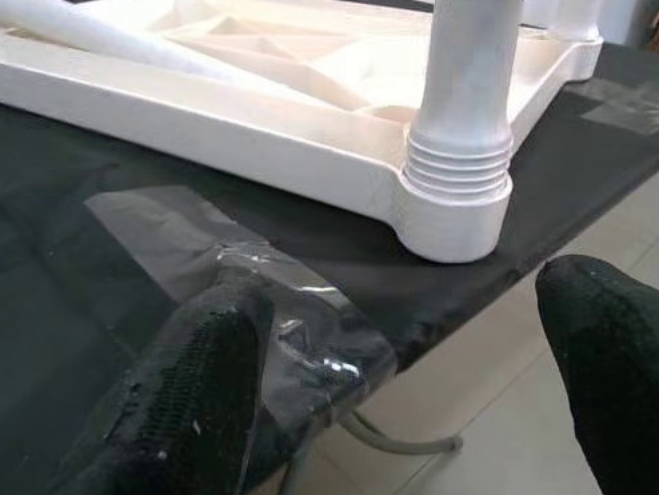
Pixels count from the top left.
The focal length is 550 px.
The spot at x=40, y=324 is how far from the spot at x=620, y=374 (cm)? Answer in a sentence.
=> A string stretched from the spot at x=620, y=374 to the spot at x=40, y=324 would measure 21.9 cm.
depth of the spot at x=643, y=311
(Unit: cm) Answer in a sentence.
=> From the lens, the spot at x=643, y=311 is about 7.1 cm away.
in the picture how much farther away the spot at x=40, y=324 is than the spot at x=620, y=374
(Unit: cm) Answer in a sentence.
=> The difference in camera distance, the spot at x=40, y=324 minus the spot at x=620, y=374, is 15.6 cm.
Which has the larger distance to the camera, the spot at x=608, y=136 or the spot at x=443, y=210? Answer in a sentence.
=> Between the spot at x=608, y=136 and the spot at x=443, y=210, the more distant from the lens is the spot at x=608, y=136.
